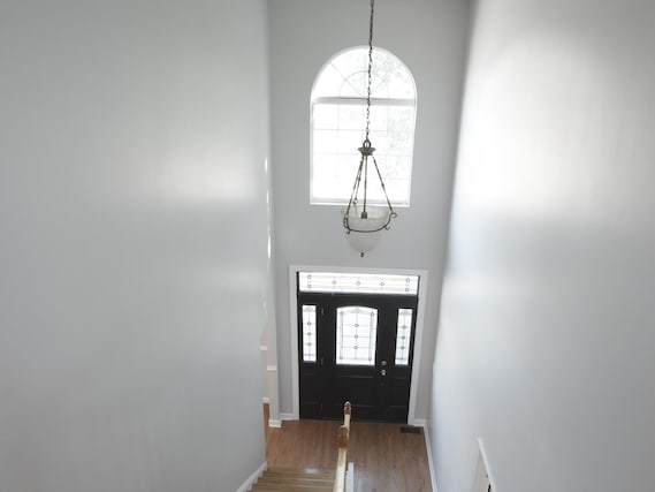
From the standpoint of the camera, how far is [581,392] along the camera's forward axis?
7.72ft

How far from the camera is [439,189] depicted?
617 cm

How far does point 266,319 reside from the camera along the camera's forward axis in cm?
603

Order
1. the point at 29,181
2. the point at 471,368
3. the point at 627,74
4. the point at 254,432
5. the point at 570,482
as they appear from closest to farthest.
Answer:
the point at 29,181 → the point at 627,74 → the point at 570,482 → the point at 471,368 → the point at 254,432

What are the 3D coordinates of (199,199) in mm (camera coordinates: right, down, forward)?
(-859, -310, 3390)

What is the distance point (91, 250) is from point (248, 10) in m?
3.32

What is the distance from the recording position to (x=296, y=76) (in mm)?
5866

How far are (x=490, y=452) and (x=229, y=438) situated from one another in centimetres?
220

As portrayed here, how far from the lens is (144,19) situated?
8.10ft

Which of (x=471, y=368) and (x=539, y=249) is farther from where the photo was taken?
(x=471, y=368)

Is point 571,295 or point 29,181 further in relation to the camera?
point 571,295

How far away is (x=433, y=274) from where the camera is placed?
6.59 metres

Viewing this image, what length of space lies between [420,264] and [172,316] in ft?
13.6

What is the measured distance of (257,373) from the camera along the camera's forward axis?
17.7 ft

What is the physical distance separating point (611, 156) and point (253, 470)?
479cm

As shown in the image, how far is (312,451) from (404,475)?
4.22ft

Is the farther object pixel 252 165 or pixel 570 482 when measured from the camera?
pixel 252 165

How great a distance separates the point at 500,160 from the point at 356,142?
2.62 meters

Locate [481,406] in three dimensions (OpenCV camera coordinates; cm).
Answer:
(127, 132, 413)

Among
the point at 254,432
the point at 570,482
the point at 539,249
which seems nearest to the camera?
the point at 570,482

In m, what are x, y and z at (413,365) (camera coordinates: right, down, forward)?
(1.23, 1.70, 7.15)

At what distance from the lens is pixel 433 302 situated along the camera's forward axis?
6.75m

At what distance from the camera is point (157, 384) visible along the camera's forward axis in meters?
2.84
